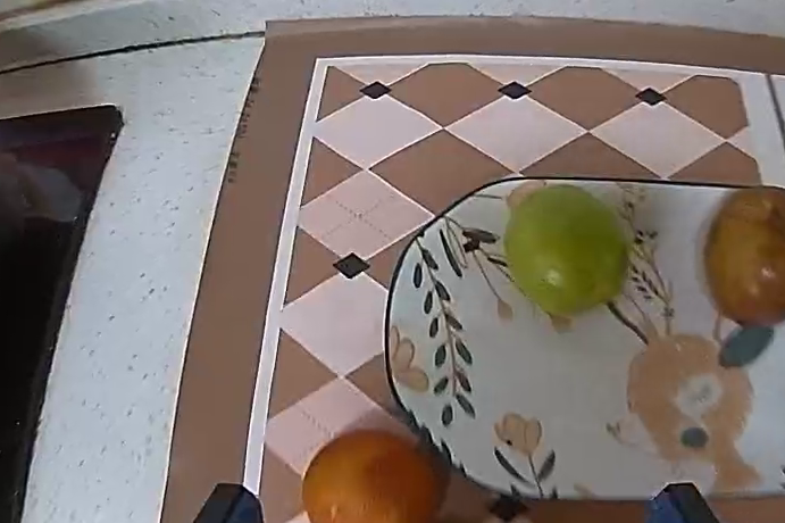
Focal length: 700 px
Going straight to the brownish-red apple at (768,254) from the green apple at (564,248), does the wrist move toward the image's right or left side? Right
Would it be false to say the green apple at (564,248) is to the left of the brownish-red apple at (768,254) from the camera's view? No
